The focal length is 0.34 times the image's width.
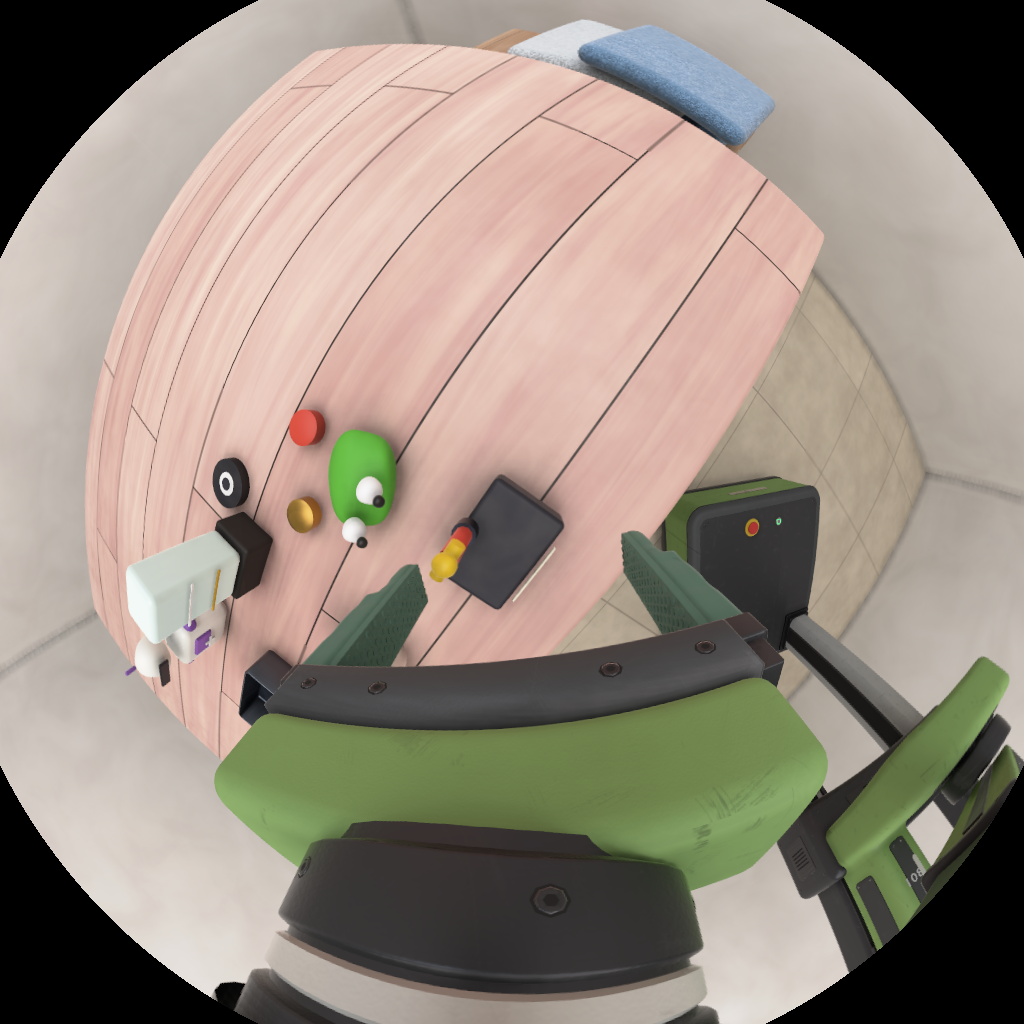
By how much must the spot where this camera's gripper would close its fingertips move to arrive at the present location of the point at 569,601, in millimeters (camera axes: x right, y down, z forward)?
(52, 57, 147)

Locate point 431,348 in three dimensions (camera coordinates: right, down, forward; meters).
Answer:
(-0.073, -0.148, 0.282)

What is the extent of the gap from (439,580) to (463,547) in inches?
1.05

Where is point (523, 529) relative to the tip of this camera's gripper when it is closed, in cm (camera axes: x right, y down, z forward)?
(0.5, -1.7, 9.6)

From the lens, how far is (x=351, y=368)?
0.946 ft

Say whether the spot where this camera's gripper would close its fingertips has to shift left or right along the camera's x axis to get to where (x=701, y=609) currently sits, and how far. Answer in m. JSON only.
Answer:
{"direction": "right", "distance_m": 0.052}

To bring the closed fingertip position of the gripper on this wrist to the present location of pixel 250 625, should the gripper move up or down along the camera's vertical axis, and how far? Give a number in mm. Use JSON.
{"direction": "down", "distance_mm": 128}

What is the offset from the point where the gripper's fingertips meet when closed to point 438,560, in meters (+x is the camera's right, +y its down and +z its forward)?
(-0.048, -0.003, 0.015)

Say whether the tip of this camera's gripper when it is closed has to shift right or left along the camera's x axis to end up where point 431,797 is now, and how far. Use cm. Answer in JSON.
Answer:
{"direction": "left", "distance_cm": 1.6}

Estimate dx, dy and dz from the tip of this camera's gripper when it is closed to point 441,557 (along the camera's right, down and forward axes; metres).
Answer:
(-0.046, -0.004, 0.016)

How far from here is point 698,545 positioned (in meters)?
0.770

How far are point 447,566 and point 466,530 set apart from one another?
0.063 metres

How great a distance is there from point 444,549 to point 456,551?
0.013 m

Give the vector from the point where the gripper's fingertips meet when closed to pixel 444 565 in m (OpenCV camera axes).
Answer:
(-0.044, 0.000, 0.013)

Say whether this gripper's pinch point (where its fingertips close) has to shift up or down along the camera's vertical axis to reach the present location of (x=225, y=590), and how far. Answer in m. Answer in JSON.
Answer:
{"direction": "down", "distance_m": 0.054}

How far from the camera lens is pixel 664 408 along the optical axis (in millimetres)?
283

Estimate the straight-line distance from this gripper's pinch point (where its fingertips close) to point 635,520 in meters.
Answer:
0.169

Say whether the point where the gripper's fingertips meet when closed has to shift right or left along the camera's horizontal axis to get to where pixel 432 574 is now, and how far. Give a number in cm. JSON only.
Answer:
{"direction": "left", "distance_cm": 5.4}

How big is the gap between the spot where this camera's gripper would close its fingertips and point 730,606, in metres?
0.114

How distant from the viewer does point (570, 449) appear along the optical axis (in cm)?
29.7
